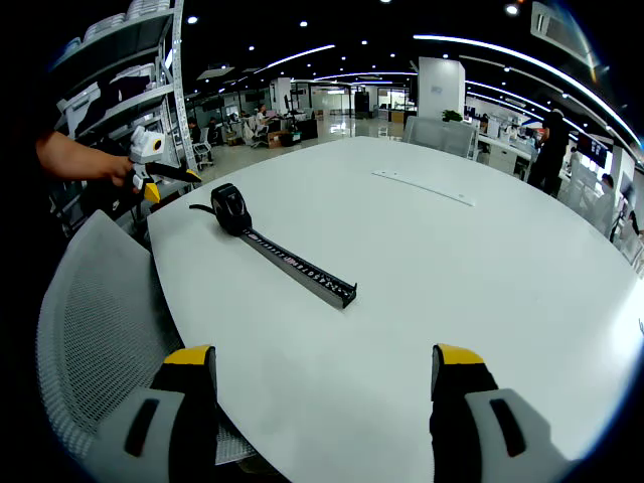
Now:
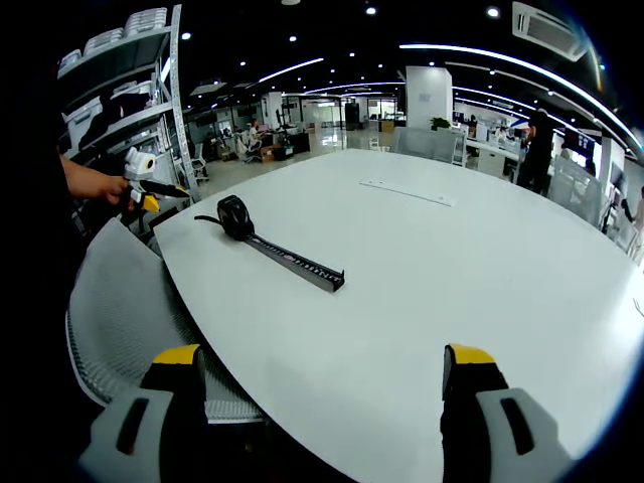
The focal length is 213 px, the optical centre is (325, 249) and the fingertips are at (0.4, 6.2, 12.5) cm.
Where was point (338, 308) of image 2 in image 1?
[348, 330]
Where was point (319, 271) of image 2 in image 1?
[326, 281]
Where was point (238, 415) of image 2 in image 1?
[229, 455]
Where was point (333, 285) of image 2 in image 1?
[342, 301]
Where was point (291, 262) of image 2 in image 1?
[292, 266]
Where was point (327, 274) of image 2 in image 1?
[336, 285]
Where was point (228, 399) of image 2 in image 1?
[221, 440]
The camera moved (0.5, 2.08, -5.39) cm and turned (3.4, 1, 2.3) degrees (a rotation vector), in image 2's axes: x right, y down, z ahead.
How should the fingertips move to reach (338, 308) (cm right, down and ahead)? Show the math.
Match in image 1: (348, 330)
Lens distortion: small
With the camera's turn undone = (348, 330) rotated by (-3.4, -1, -2.3) degrees = (348, 344)
Disparity in y = 344 - 308 = 36 px
Pixels from centre = 344 - 249 = 95 px
Depth = (focal length * move down - pixels from centre * move ahead) / disparity = (213 * 2.08 - 95 * (-5.39)) / 36 = (443.04 - (-512.05)) / 36 = 955.09 / 36 = 26.5 cm
Right of the camera ~ 1.7 cm
Down from the camera ~ 7.5 cm
From the fingertips = (right, down, depth) - fingertips = (1.7, 7.5, 26.5) - (0.4, 6.2, 12.5) = (1.3, 1.3, 14.0) cm
Between the fingers? no
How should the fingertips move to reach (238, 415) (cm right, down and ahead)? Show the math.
Match in image 1: (229, 455)
Lens distortion: too large to triangulate
Estimated depth ~ 14.4 cm
Right of the camera ~ -8.2 cm
Down from the camera ~ 15.7 cm
From the fingertips = (right, down, depth) - fingertips = (-8.2, 15.7, 14.4) - (0.4, 6.2, 12.5) = (-8.6, 9.5, 1.9) cm
Between the fingers? no
